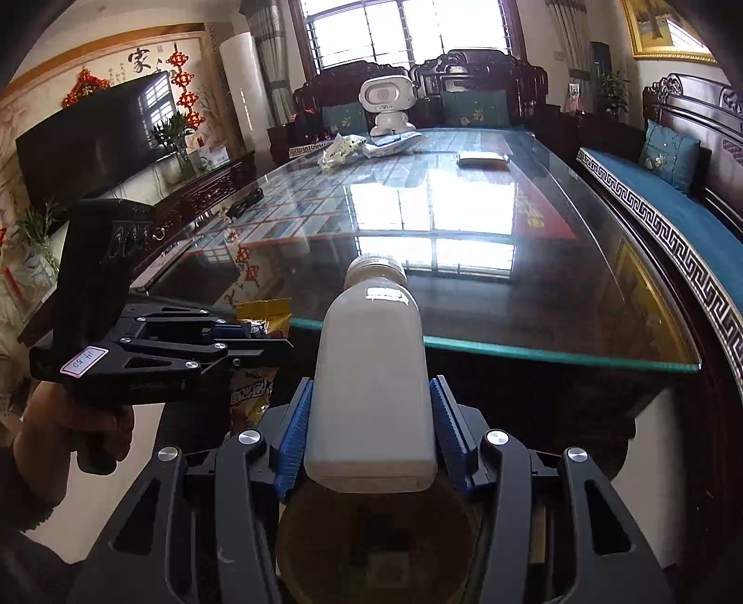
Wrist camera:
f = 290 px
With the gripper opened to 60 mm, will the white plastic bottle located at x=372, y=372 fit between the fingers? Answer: Yes.
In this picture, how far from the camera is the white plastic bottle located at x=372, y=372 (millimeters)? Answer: Roughly 106 mm.
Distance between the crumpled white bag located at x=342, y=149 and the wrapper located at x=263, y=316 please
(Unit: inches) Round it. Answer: Roughly 27 in.
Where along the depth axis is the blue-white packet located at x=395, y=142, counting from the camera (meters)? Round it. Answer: Roughly 0.73 m.
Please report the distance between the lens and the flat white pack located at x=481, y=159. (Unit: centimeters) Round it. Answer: Roughly 55 cm.
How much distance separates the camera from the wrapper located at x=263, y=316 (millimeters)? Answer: Roughly 202 mm.
